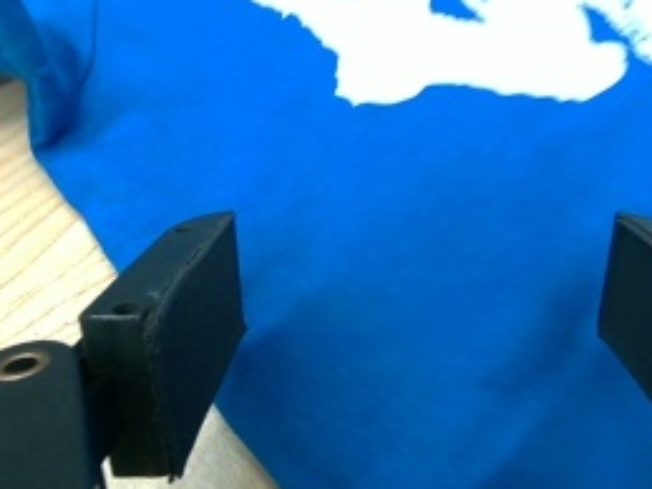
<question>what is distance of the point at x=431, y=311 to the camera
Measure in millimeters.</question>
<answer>112 mm.</answer>
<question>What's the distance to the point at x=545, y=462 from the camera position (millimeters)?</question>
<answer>96 mm.</answer>
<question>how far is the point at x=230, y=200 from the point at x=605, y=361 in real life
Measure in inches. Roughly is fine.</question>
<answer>3 in.</answer>
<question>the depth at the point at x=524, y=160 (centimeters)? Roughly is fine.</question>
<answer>13 cm.</answer>
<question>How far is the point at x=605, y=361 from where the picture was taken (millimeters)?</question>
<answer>103 mm.</answer>
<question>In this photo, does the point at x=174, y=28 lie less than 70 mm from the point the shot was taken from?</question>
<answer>No.</answer>
